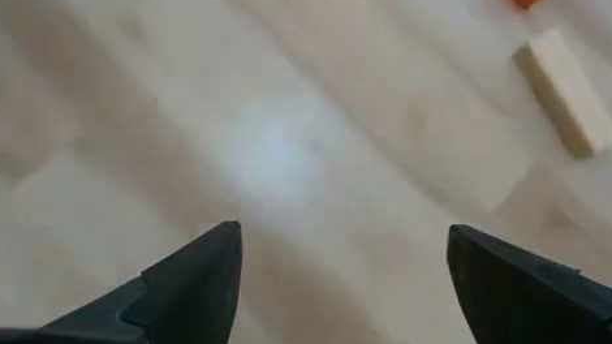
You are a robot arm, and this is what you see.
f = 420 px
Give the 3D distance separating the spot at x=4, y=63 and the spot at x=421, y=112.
23.3 centimetres
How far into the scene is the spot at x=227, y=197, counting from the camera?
22.5 centimetres
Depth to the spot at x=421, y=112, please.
24.8 centimetres
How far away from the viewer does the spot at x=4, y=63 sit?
22.9 centimetres
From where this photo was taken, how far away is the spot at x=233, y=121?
23.5 centimetres
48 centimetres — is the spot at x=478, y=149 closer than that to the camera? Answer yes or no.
yes
